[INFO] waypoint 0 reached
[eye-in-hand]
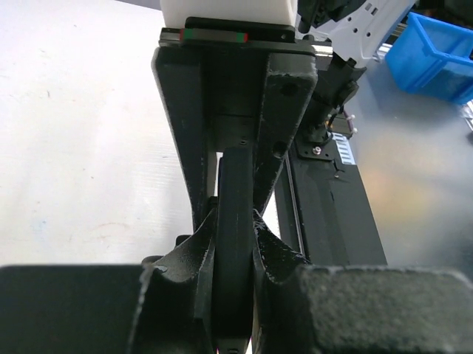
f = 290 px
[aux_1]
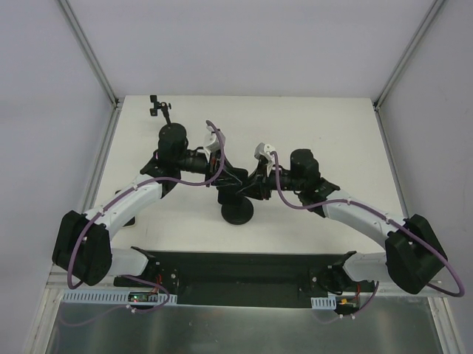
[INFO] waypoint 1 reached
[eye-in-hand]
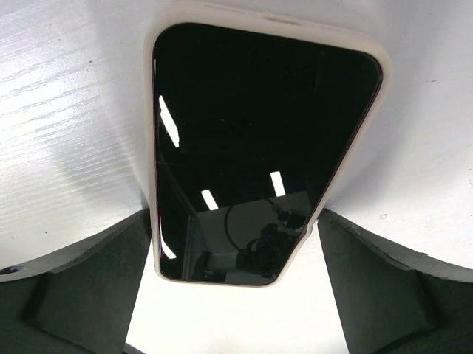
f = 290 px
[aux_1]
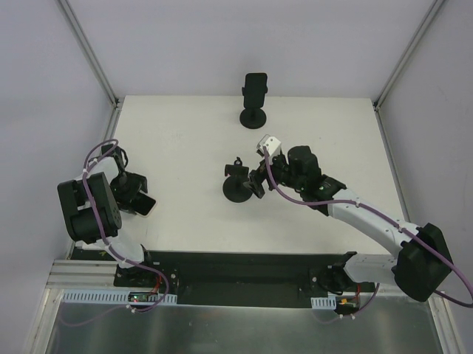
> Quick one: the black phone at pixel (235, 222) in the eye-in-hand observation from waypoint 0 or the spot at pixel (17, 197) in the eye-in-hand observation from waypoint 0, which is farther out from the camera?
In terms of distance to the camera, between the spot at pixel (17, 197) in the eye-in-hand observation from waypoint 0 and the black phone at pixel (235, 222) in the eye-in-hand observation from waypoint 0 the larger belongs to the spot at pixel (17, 197) in the eye-in-hand observation from waypoint 0.
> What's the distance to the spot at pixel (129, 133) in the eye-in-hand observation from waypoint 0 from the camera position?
The estimated depth of the spot at pixel (129, 133) in the eye-in-hand observation from waypoint 0 from the camera is 43.3 centimeters.
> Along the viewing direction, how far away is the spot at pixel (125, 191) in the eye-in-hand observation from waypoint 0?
The spot at pixel (125, 191) in the eye-in-hand observation from waypoint 0 has a depth from the camera of 38.6 centimeters.
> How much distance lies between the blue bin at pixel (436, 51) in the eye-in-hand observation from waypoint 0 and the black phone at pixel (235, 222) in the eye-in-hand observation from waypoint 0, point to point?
The blue bin at pixel (436, 51) in the eye-in-hand observation from waypoint 0 and the black phone at pixel (235, 222) in the eye-in-hand observation from waypoint 0 sit about 72.8 centimeters from each other.
